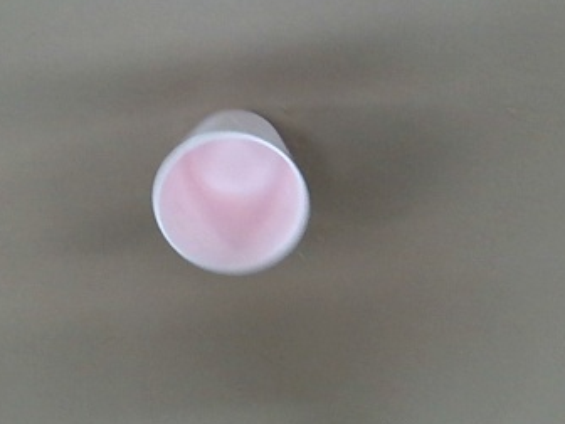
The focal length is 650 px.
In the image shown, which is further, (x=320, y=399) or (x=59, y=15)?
(x=320, y=399)

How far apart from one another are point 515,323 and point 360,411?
12.6 cm

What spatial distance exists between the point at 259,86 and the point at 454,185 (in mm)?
137

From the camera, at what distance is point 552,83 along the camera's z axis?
1.285 ft

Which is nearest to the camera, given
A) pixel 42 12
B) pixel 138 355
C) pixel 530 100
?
pixel 42 12

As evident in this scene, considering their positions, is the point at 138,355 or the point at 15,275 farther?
the point at 138,355

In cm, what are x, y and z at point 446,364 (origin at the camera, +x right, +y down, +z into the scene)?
(11.4, 10.7, 46.9)

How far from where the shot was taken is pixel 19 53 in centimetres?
36.8

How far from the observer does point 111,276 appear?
43.1 cm

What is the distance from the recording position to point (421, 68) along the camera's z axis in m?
0.384

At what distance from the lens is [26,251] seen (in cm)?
42.0

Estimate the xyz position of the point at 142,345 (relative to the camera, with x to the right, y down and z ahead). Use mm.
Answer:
(-99, 94, 453)

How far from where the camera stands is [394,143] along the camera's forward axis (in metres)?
0.402

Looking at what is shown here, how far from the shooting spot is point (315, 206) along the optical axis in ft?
1.368

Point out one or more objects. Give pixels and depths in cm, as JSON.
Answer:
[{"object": "pink cup", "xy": [232, 192], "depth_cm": 40.0}]

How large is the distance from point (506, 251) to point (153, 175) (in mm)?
233

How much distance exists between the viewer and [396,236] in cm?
42.7
